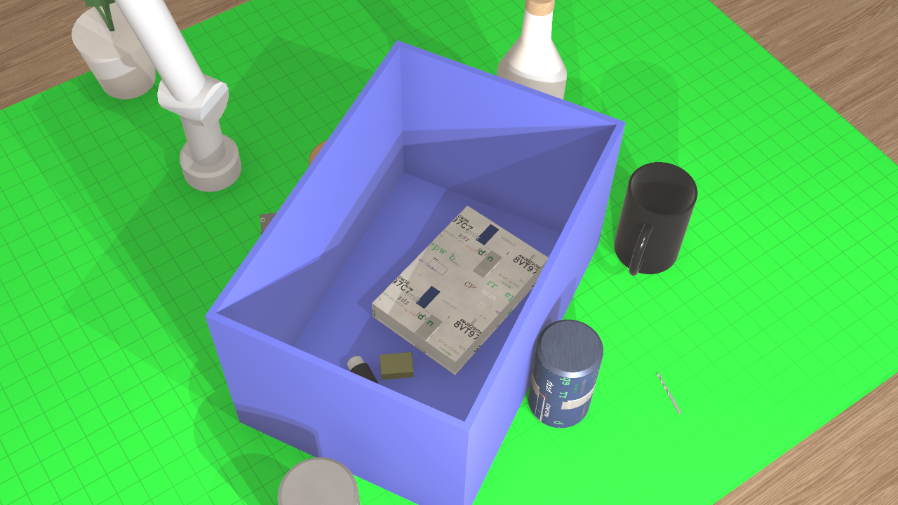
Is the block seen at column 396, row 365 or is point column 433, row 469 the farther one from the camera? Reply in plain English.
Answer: Of the two, the block seen at column 396, row 365 and point column 433, row 469, the farther is the block seen at column 396, row 365.
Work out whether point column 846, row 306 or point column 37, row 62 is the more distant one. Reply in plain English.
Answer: Out of point column 846, row 306 and point column 37, row 62, the one further from the camera is point column 37, row 62.
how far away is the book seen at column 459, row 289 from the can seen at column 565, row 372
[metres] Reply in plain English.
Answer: The actual distance between the can seen at column 565, row 372 and the book seen at column 459, row 289 is close to 0.20 meters.
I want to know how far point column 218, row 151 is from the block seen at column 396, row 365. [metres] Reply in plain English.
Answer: The distance from point column 218, row 151 to the block seen at column 396, row 365 is 0.34 meters.
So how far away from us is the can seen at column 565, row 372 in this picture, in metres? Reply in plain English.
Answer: Looking through the camera, the can seen at column 565, row 372 is about 1.08 meters away.
